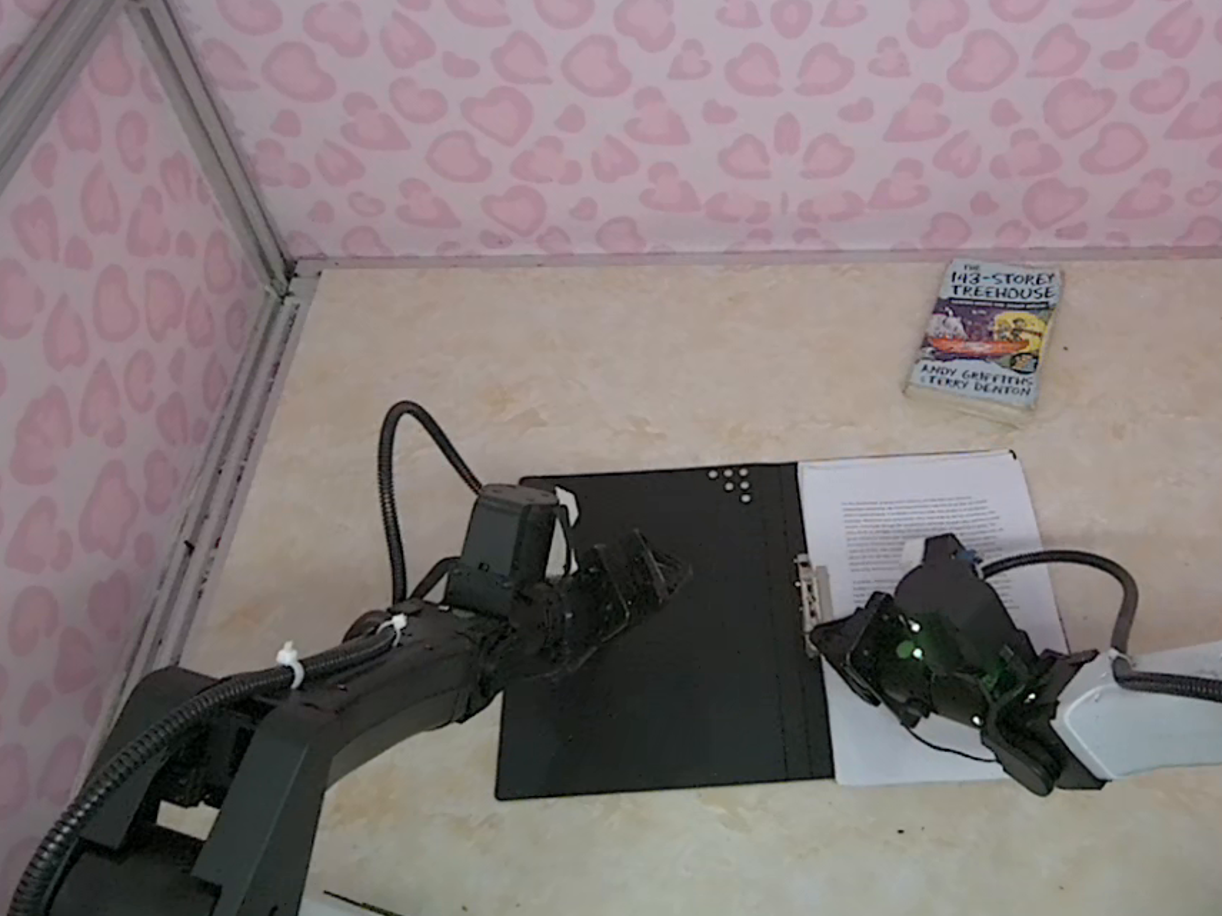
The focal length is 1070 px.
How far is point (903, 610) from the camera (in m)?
0.727
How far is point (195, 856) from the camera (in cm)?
44.2
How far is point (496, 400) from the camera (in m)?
1.113
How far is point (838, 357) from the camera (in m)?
1.152
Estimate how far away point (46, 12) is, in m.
0.873
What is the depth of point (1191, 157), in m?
1.166
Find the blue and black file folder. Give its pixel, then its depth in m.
(686, 693), 0.906 m
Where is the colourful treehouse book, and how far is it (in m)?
(986, 347), 1.121 m
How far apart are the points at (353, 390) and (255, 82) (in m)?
0.329
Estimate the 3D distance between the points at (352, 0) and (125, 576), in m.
0.580
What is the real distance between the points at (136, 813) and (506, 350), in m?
0.739
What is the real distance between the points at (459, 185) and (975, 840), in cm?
83.1
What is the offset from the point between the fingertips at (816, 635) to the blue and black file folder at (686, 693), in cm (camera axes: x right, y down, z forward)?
-11.1, 4.7, -1.1
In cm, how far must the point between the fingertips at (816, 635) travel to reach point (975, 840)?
19.9
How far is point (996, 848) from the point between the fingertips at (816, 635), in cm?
21.3
